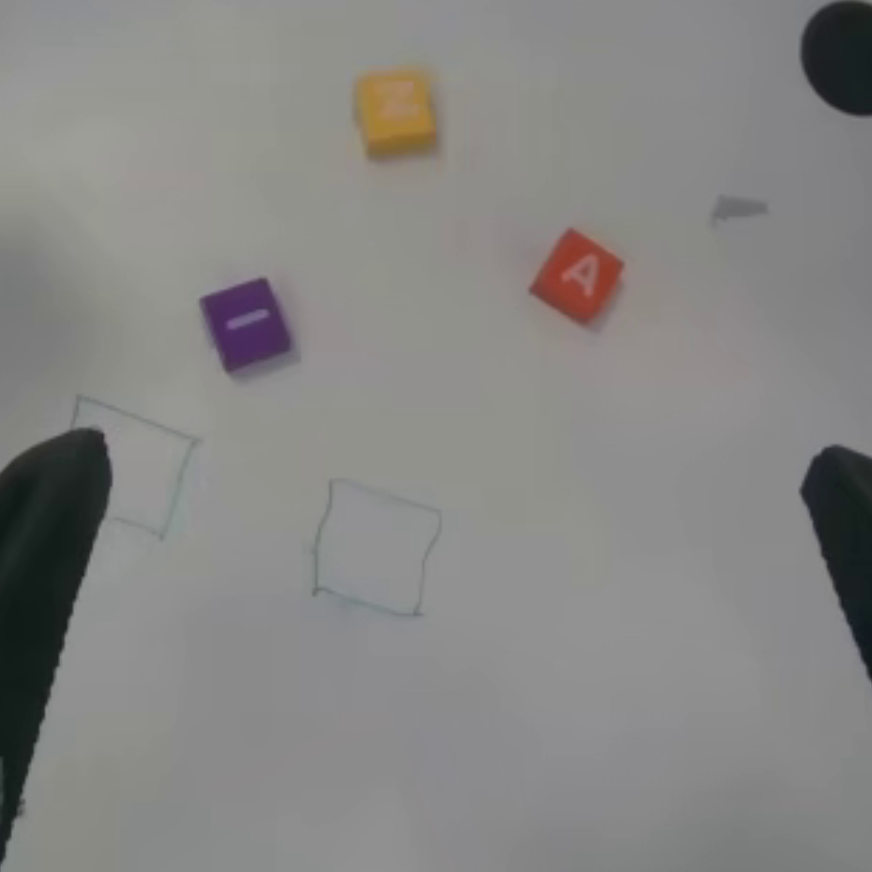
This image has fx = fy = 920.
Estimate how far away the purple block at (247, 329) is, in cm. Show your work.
True span ≈ 3.1 cm
Edge pixels: (233, 289), (259, 360)
Span in pixels = sqrt((259 - 233)^2 + (360 - 289)^2) = 76 px
Distance from the camera = focal length * true span / span in pixels = 920 * 3.1 / 76 = 37.5 cm
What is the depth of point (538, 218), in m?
0.41
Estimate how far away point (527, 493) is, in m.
0.40
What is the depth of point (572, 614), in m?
0.40
